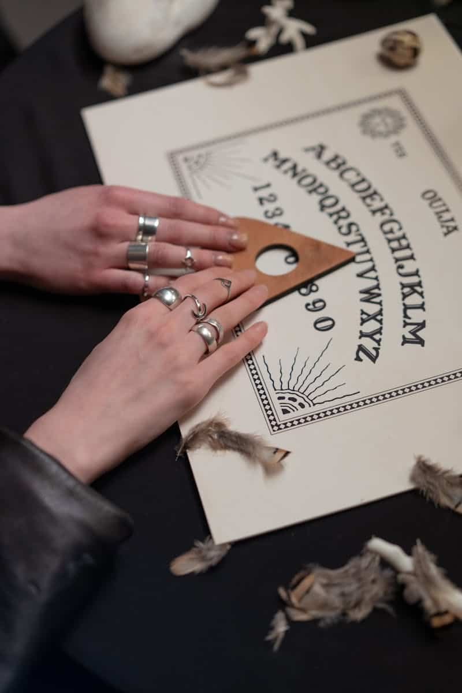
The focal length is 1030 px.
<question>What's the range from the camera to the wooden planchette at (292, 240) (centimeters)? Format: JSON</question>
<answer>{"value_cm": 77.4}</answer>
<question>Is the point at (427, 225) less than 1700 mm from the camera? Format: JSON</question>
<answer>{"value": true}</answer>
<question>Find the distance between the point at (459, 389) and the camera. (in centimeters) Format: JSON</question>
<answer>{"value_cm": 69.8}</answer>
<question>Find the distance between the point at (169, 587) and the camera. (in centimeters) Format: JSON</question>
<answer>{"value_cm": 65.7}</answer>
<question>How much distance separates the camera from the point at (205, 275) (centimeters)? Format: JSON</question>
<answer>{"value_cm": 75.0}</answer>
